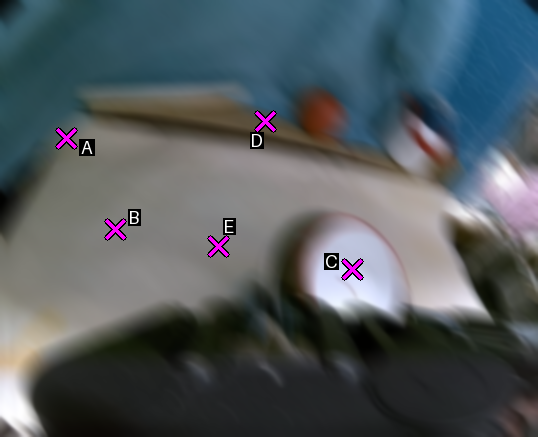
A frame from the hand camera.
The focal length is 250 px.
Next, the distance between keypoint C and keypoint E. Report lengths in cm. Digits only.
14.0

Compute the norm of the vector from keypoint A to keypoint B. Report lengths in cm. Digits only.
15.2

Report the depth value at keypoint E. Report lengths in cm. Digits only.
26.3

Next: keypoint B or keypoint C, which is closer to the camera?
keypoint C

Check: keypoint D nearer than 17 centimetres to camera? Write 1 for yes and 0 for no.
0

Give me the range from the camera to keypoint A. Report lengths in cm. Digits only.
22.5

